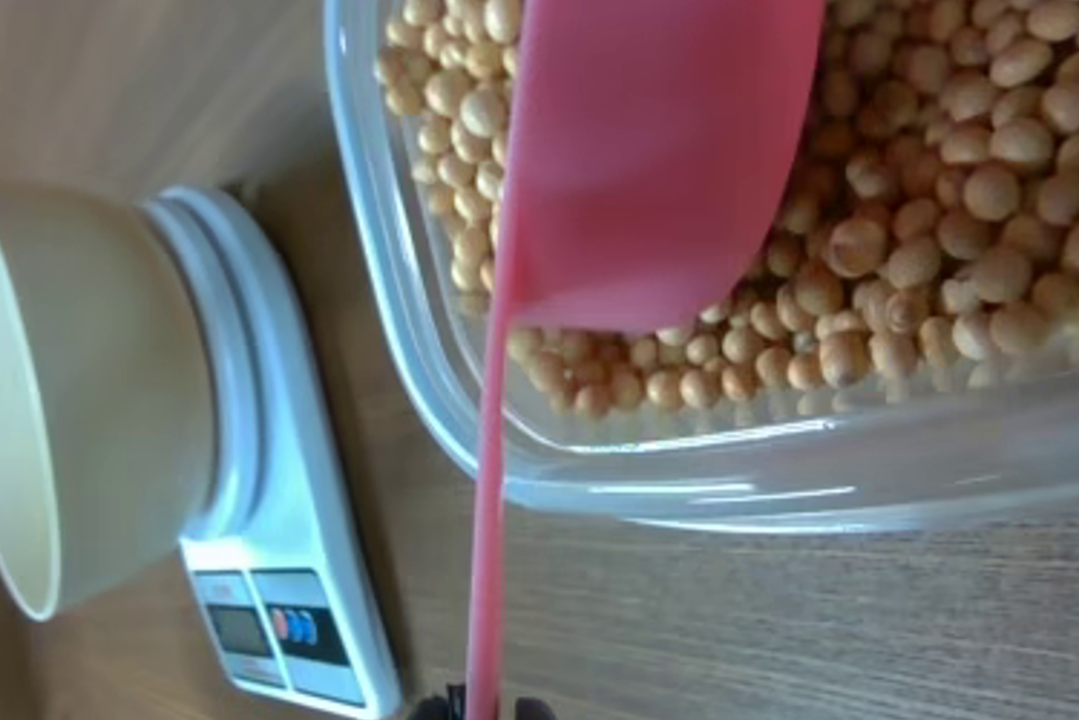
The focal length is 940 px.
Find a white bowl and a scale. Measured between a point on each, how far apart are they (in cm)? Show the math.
White bowl: pixel (64, 312), depth: about 28.7 cm
Scale: pixel (280, 588), depth: about 36.7 cm
Difference in the image plane: about 11.3 cm
Depth difference = 36.7 - 28.7 = 8.0 cm
Total distance = sqrt(difference in the image plane^2 + depth difference^2) = sqrt(11.3^2 + 8.0^2) = 13.8 cm
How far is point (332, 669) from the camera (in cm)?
34.9
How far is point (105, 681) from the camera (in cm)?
74.2
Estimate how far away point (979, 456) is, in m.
0.094
